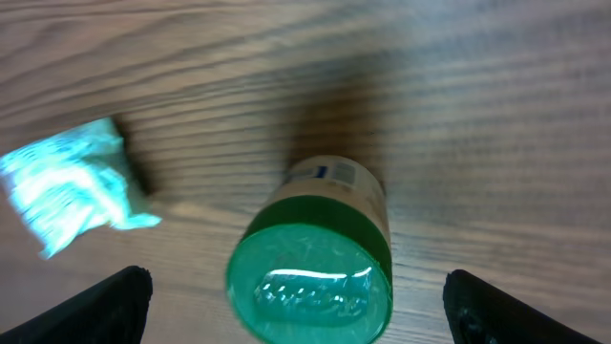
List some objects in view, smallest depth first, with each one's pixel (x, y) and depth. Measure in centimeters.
green-capped bottle: [313, 266]; 11.3 cm
crumpled plastic packet: [64, 185]; 19.0 cm

